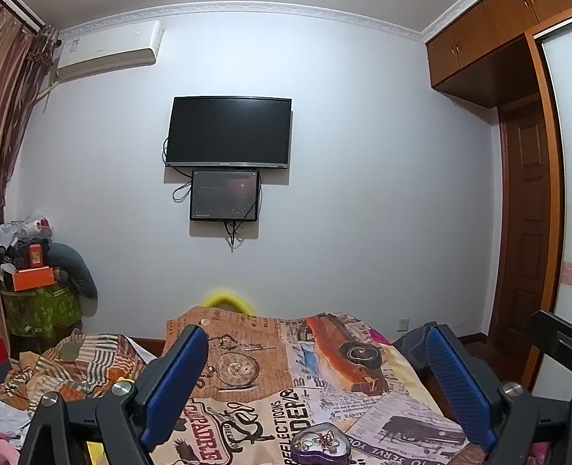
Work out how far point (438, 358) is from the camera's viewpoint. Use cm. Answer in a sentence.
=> Point (438, 358) sits about 11 cm away.
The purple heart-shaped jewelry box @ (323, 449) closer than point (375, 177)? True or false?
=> True
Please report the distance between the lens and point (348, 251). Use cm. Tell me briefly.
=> 179 cm or so.
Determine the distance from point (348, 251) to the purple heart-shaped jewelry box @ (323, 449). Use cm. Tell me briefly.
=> Straight line: 147 cm.
